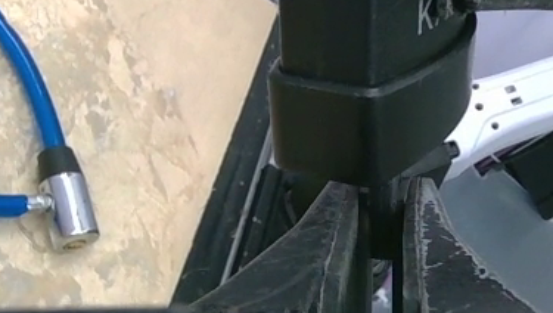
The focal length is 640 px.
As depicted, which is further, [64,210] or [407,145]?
[64,210]

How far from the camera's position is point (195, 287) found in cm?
46.0

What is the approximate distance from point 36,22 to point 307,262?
0.435 metres

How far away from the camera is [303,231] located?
0.106 metres

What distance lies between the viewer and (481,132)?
442 mm

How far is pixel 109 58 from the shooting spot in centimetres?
50.9

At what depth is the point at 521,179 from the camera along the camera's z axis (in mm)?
862

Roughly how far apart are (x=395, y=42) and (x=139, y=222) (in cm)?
38.2

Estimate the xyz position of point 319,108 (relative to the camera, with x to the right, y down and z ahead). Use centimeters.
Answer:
(0.7, -0.7, 9.9)

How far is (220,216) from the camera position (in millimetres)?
505

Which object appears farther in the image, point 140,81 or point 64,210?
point 140,81

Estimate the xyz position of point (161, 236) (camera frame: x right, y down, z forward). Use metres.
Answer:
(-0.074, 0.052, 0.463)

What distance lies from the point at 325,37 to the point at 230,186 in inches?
17.06

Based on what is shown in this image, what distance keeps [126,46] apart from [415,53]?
0.452m

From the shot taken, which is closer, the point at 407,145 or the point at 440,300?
the point at 440,300

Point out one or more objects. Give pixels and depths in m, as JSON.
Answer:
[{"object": "padlock", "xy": [72, 205], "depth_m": 0.403}, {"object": "key", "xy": [384, 234], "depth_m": 0.119}]

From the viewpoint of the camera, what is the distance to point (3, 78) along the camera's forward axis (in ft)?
1.451

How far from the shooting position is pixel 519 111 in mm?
445
